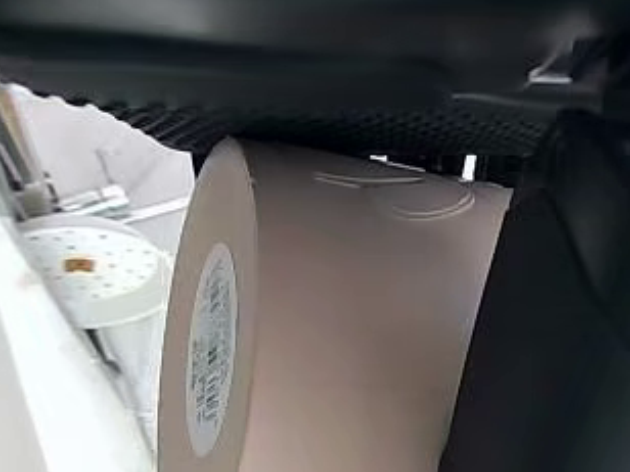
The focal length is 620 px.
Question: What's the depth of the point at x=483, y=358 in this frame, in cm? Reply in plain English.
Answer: The point at x=483, y=358 is at a depth of 7.1 cm.

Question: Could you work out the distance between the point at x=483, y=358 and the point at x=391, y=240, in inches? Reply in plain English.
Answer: The Euclidean distance from the point at x=483, y=358 to the point at x=391, y=240 measures 0.9 in.

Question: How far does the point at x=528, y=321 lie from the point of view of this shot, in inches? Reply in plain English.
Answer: The point at x=528, y=321 is at a depth of 2.5 in.

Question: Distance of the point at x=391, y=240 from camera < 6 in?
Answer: yes

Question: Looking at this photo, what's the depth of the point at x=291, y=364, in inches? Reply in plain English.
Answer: In camera coordinates, the point at x=291, y=364 has a depth of 3.2 in.

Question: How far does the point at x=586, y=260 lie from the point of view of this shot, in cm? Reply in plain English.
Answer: The camera is separated from the point at x=586, y=260 by 5.6 cm.

